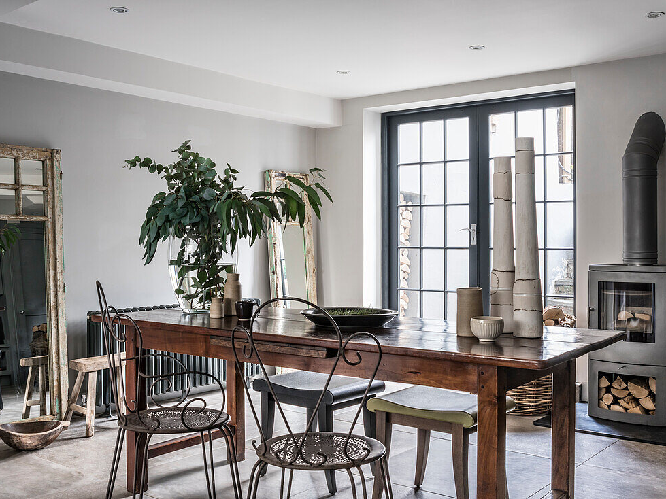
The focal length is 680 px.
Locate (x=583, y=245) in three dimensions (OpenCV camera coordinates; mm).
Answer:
(2004, -30, 5427)

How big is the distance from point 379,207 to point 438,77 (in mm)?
1586

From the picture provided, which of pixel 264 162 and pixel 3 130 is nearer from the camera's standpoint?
pixel 3 130

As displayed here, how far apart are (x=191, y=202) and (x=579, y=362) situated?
3.63 metres

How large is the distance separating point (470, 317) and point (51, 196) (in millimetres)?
3257

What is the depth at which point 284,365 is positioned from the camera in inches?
107

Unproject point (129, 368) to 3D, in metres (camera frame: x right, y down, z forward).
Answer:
(-1.01, 0.59, 3.35)

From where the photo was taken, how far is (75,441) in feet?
14.0

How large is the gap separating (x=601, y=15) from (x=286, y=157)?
11.0ft

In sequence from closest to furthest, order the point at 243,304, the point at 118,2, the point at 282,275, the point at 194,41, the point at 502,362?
the point at 502,362, the point at 243,304, the point at 118,2, the point at 194,41, the point at 282,275

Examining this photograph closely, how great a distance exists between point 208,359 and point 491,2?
3.50 meters

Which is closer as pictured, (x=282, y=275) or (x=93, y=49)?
(x=93, y=49)

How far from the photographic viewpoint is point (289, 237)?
663cm

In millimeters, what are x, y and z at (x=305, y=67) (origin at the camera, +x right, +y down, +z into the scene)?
(-221, -1477, 5487)

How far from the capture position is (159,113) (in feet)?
18.2

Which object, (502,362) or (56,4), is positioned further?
(56,4)

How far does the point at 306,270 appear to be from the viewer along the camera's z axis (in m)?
6.76

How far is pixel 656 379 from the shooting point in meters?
4.60

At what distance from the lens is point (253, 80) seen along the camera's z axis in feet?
19.4

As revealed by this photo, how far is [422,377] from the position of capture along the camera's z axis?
94.0 inches

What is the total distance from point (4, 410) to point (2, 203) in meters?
1.34

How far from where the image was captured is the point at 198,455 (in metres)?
3.99

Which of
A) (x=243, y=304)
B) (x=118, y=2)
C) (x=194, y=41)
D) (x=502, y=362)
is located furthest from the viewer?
(x=194, y=41)
